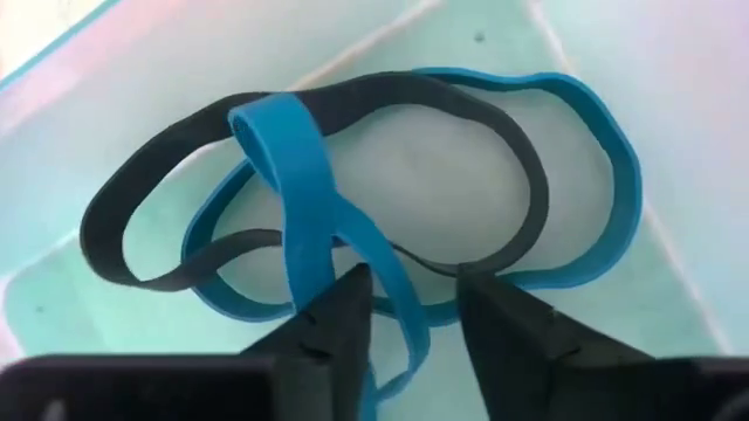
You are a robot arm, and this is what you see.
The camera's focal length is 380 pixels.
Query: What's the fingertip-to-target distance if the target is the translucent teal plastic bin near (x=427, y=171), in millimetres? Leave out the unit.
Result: 39
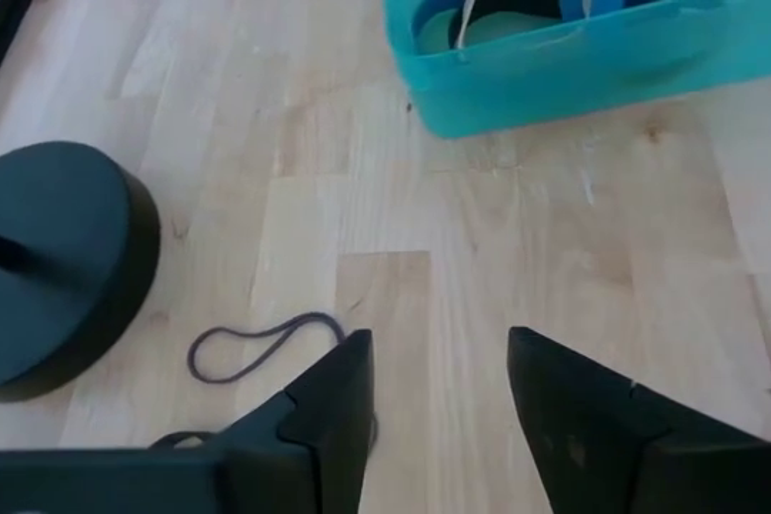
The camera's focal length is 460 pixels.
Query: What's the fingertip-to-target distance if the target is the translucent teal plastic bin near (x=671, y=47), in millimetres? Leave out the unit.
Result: 197
